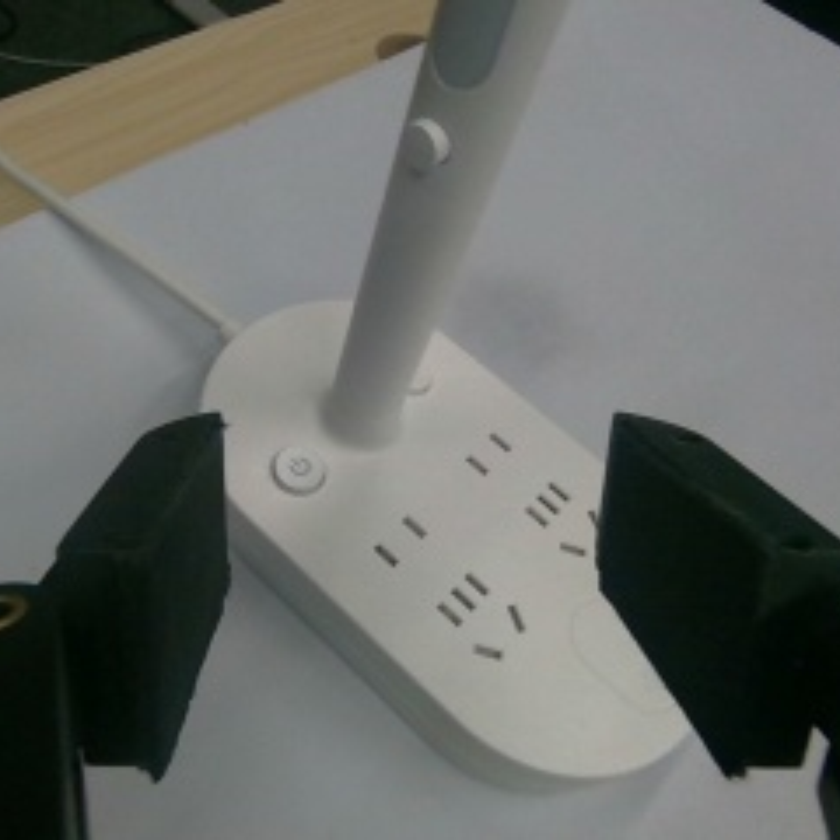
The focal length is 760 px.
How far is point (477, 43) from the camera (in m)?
0.128
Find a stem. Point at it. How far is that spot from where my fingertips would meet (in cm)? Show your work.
Where the fingertips would meet: at (415, 463), depth ≈ 11.2 cm
Stem: at (428, 211), depth ≈ 15.7 cm
Ahead = object depth − fingertip depth = 15.7 − 11.2 = 4.5 cm
Right of the fingertips ≈ 0.7 cm
Down from the fingertips ≈ -4.9 cm
Straight-line distance = √(ahead² + right² + down²) = √(4.5² + 0.7² + (-4.9)²) = 6.7 cm
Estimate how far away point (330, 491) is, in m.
0.224
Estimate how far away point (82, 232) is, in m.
0.302
